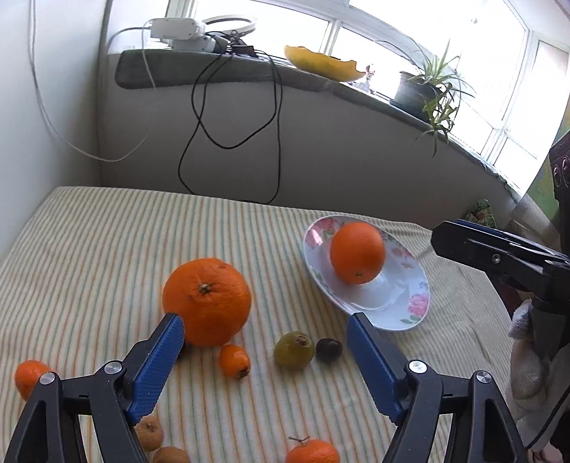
- nearer of the surface at [181, 297] and the surface at [287, 203]: the surface at [181, 297]
- nearer of the surface at [388, 432] and the surface at [196, 253]: the surface at [388, 432]
- nearer of the surface at [364, 327] and the surface at [387, 183]: the surface at [364, 327]
- the surface at [185, 257] camera range: 25cm
